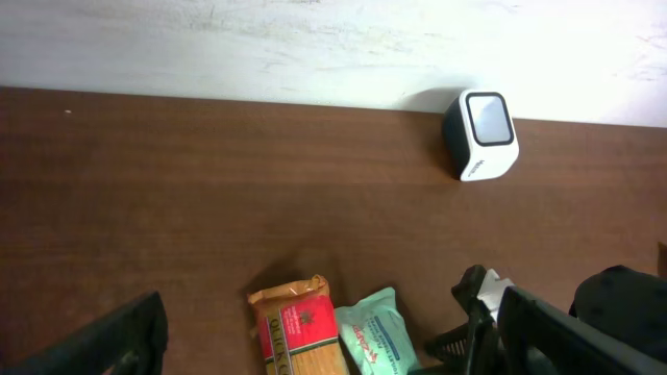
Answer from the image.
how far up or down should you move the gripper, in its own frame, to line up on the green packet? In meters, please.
Down by 0.219 metres

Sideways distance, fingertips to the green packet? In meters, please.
Right by 0.040 metres

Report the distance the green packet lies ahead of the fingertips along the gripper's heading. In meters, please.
0.193 metres

